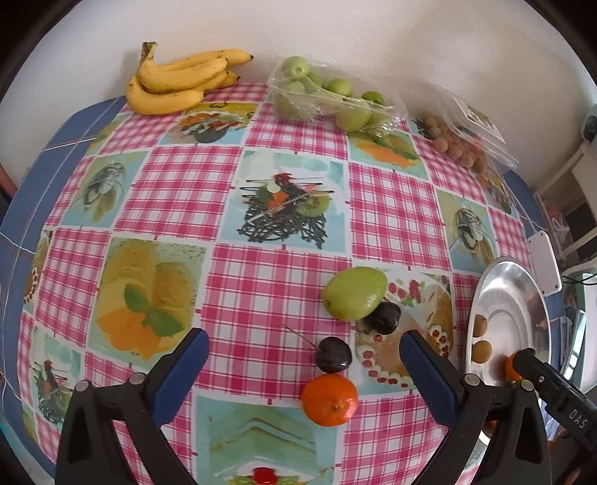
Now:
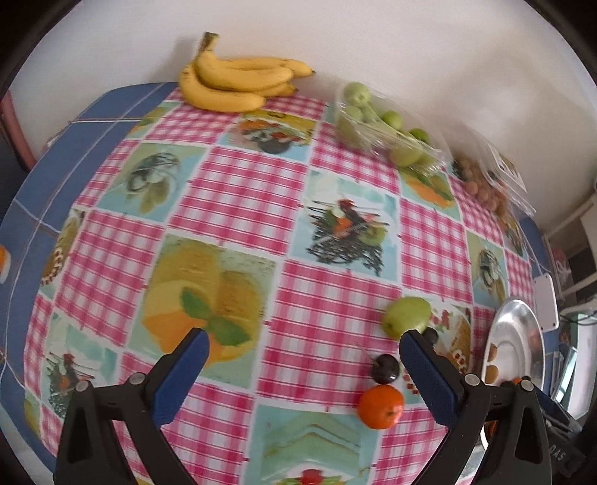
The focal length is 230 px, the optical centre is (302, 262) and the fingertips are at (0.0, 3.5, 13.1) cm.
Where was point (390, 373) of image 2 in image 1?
[337, 360]
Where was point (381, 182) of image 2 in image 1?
[326, 149]
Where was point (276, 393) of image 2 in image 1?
[212, 384]
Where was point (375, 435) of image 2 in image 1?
[333, 431]
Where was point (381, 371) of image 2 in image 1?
[324, 357]
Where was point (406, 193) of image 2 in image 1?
[356, 157]
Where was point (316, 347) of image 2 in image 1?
[250, 333]
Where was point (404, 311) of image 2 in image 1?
[346, 285]
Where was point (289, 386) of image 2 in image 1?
[225, 377]
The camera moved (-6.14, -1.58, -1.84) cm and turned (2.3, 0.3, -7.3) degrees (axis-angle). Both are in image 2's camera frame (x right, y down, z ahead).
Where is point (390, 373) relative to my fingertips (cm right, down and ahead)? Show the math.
Same point in image 1: (337, 360)
Lens distortion: too large to triangulate
Estimated depth ≈ 17.1 cm
Right of the camera ≈ 7.5 cm
Down from the camera ≈ 9.5 cm
Offset = (right, down, depth) - fingertips = (7.5, 9.5, 17.1) - (0.0, 3.5, 13.1) = (7.5, 6.0, 4.0) cm
Between the fingers? no
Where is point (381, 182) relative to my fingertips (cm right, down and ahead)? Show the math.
Same point in image 1: (326, 149)
Lens distortion: too large to triangulate
Estimated depth ≈ 27.9 cm
Right of the camera ≈ 10.5 cm
Down from the camera ≈ -10.7 cm
Offset = (right, down, depth) - fingertips = (10.5, -10.7, 27.9) - (0.0, 3.5, 13.1) = (10.5, -14.2, 14.8) cm
Between the fingers? no
